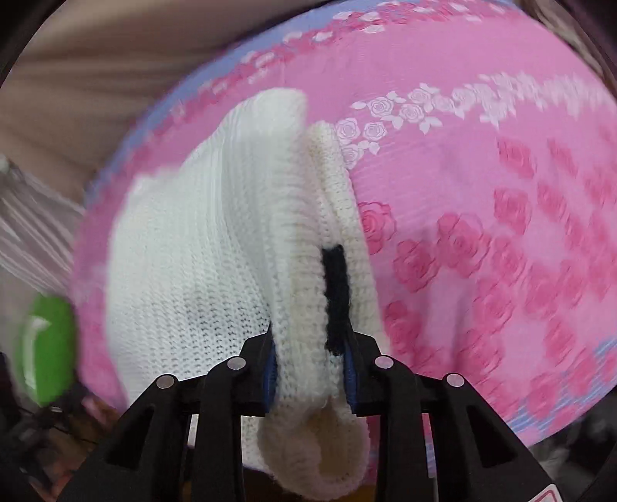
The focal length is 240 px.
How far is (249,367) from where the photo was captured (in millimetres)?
78

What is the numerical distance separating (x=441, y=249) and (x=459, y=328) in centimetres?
5.4

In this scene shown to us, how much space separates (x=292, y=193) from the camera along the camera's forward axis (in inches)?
4.41

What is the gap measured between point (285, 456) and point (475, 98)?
0.317 m

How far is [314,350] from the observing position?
9.6cm

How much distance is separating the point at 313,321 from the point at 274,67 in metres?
0.386

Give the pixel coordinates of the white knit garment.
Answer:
[216,247]

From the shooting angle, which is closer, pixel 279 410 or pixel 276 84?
pixel 279 410

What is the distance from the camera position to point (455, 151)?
0.501 feet

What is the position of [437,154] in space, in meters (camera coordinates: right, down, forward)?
(0.102, -0.085, 0.158)

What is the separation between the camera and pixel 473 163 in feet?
0.474

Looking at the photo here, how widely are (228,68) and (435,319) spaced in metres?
0.558

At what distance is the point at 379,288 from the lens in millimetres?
155

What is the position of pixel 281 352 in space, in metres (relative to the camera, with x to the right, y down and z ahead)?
(-0.012, 0.038, 0.094)

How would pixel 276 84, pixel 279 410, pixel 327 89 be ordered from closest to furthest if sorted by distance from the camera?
1. pixel 279 410
2. pixel 327 89
3. pixel 276 84

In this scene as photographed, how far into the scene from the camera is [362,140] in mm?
187

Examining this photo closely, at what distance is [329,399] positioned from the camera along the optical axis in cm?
9.7

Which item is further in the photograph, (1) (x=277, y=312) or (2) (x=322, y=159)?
(2) (x=322, y=159)
